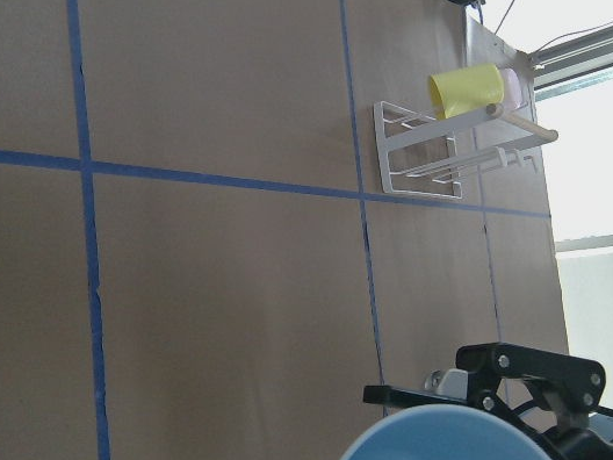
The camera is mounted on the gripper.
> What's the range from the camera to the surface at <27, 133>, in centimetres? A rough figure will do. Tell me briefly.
40 centimeters.
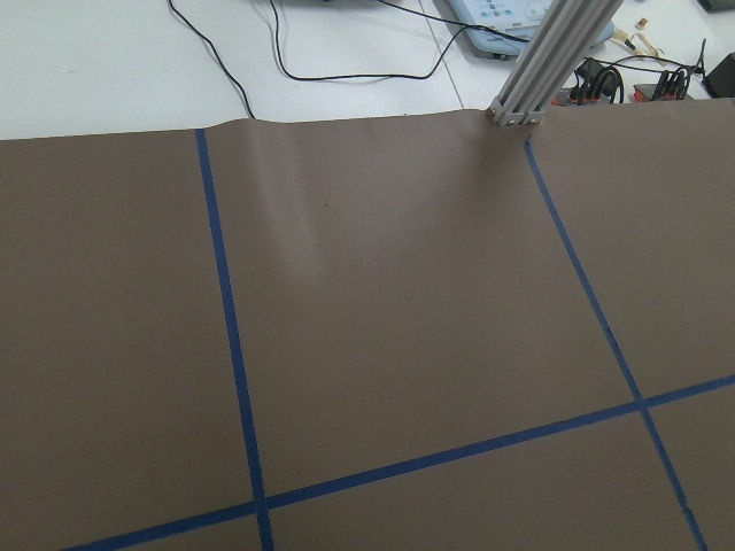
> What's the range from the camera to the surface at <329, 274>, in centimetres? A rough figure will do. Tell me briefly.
55 centimeters.
